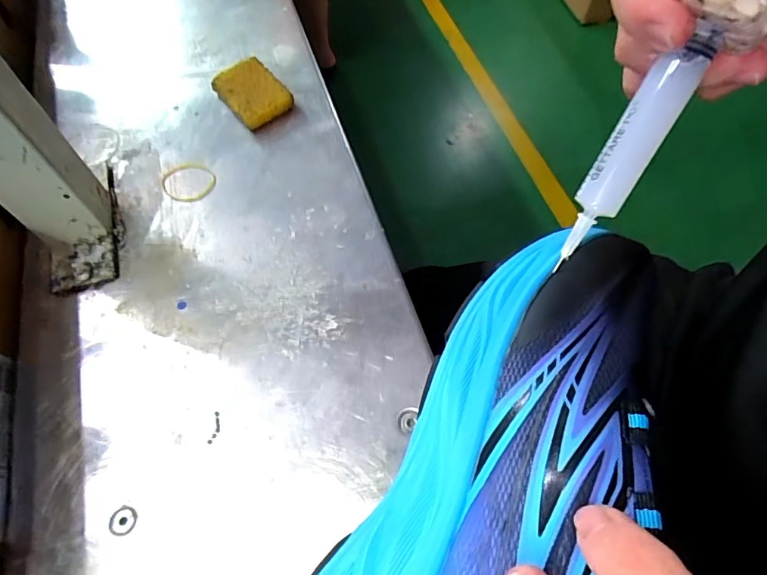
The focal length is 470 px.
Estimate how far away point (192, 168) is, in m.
0.339
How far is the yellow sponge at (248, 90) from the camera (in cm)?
37.6
